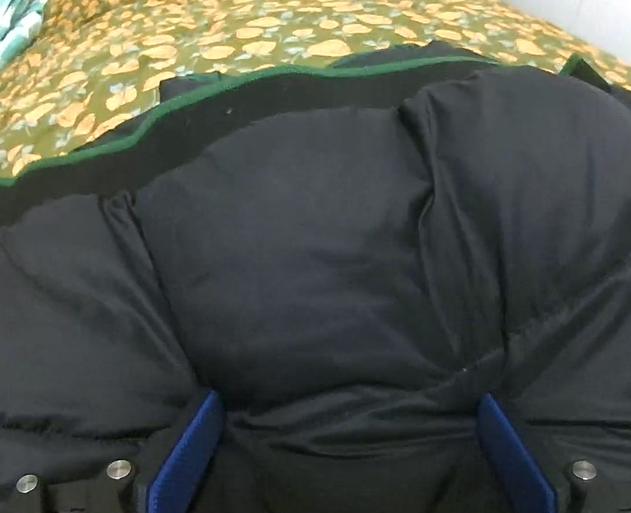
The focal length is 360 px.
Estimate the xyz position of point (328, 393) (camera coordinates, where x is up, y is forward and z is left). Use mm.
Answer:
(-44, 110, -4)

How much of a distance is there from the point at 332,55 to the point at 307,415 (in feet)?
1.258

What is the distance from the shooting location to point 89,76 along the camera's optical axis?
396mm

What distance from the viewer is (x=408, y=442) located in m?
0.103

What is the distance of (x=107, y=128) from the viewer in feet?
0.960

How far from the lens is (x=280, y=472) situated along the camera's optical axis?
0.102m

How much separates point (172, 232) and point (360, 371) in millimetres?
86

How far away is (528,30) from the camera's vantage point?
0.494 m

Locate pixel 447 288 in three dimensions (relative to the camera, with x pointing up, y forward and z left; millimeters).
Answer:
(-10, 117, -45)

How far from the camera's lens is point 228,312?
118 mm

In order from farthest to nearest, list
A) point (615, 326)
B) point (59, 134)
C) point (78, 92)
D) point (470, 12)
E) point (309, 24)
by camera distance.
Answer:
point (470, 12) > point (309, 24) > point (78, 92) > point (59, 134) > point (615, 326)

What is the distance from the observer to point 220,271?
0.122 metres

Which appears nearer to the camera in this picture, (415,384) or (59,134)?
(415,384)

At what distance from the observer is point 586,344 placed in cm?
10.4

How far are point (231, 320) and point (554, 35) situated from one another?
0.785 metres

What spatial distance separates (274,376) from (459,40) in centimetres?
50.4

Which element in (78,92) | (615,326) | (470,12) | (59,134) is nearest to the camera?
(615,326)

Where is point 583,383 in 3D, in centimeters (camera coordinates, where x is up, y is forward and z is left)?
(-4.4, 9.9, -9.8)

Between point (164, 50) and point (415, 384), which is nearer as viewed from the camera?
point (415, 384)

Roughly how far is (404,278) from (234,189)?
7.0 centimetres

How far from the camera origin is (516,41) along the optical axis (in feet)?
1.404

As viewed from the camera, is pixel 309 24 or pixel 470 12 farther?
pixel 470 12

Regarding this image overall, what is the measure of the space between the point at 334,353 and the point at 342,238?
38 millimetres
